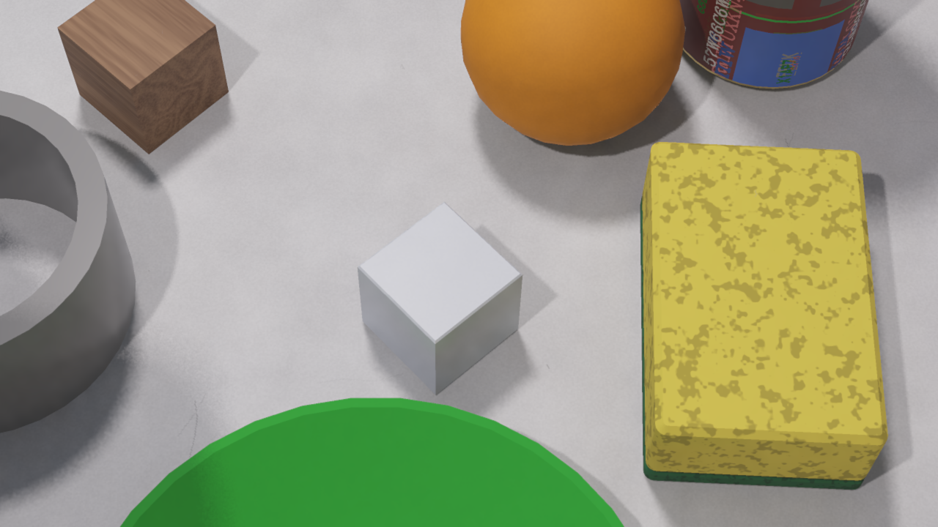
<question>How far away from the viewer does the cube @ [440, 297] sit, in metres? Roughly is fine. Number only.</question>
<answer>0.45</answer>
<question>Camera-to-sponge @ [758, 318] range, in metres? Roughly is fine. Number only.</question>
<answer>0.45</answer>
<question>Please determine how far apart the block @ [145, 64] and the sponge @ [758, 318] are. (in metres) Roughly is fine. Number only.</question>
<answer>0.20</answer>
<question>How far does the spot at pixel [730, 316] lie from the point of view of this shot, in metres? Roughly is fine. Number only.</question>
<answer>0.45</answer>
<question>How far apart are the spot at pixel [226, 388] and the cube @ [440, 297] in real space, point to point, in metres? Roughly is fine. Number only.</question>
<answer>0.07</answer>
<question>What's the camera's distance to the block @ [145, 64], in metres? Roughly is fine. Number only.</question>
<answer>0.49</answer>
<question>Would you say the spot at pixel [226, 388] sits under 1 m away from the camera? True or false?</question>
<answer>true</answer>
